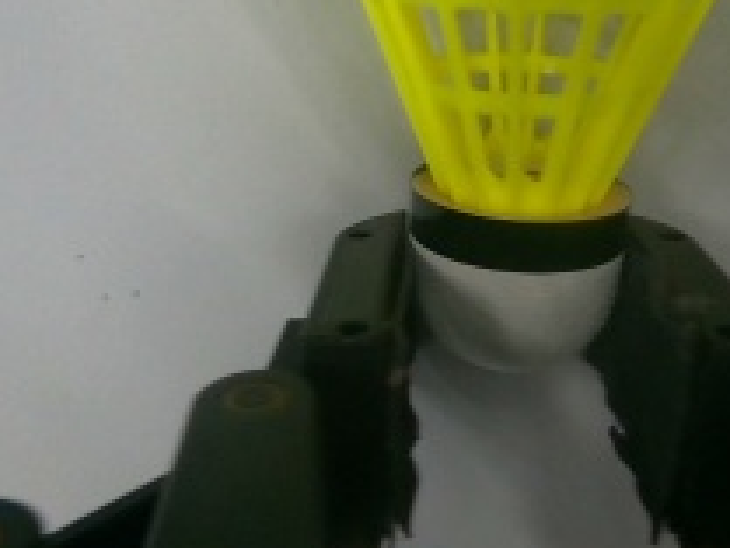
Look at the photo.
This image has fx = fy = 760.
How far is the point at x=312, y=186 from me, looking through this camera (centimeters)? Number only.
10.8
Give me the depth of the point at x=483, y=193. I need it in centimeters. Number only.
7.6
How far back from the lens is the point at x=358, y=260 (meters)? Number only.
0.082
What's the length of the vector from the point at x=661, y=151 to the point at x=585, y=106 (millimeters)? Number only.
41
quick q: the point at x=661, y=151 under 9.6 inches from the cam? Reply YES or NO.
YES.
